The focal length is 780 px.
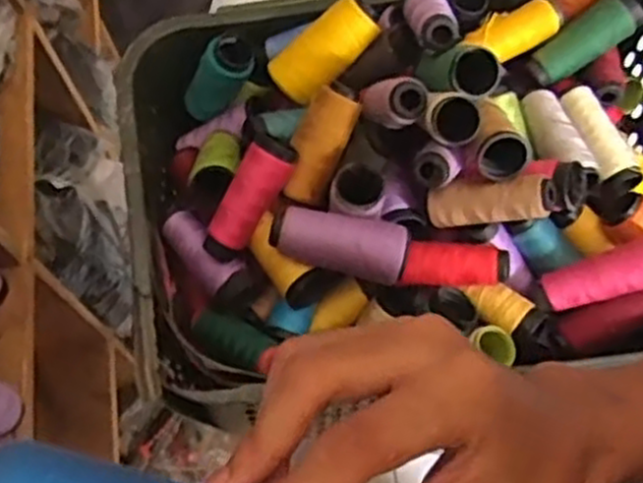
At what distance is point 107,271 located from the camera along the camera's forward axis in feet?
3.512

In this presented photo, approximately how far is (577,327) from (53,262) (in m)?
0.658

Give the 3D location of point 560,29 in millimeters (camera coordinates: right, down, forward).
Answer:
(236, -209, 765)

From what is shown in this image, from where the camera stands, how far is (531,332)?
2.303ft

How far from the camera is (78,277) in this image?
1039mm

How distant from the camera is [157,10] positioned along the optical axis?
1593 mm

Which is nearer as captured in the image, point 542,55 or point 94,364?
point 542,55

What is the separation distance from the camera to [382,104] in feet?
2.298

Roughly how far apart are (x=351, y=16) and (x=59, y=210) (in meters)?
0.513

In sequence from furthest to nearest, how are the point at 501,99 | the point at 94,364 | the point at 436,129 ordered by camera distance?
the point at 94,364 → the point at 501,99 → the point at 436,129

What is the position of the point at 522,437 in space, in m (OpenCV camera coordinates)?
(0.063, 0.061, 0.244)

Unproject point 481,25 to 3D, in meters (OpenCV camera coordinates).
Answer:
(0.163, -0.221, 0.794)

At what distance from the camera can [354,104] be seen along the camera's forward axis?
68.7 centimetres

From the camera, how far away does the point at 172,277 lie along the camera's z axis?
0.735 metres

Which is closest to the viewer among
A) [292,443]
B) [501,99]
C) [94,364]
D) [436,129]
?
[292,443]

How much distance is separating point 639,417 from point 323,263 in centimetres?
39.8

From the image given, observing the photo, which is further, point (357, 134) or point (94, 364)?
point (94, 364)

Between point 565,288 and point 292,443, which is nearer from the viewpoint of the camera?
point 292,443

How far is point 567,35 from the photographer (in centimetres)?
76.3

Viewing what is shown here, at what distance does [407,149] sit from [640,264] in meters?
0.228

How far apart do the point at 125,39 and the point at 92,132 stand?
438 millimetres

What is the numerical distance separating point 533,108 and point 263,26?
0.931 feet

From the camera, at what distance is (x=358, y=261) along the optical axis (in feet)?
2.164
